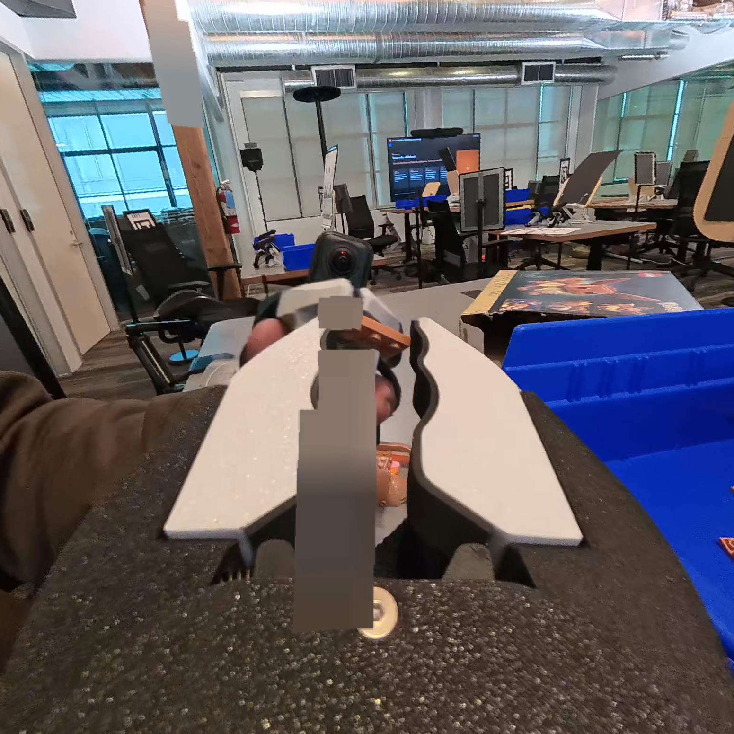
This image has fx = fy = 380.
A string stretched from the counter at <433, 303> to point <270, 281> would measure 51.0 inches.
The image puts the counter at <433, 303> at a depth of 32.1 inches.
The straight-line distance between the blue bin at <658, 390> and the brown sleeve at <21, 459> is 18.7 inches.
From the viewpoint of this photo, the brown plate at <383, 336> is 5.4 inches away.
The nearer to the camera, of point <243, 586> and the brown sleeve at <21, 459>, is point <243, 586>.
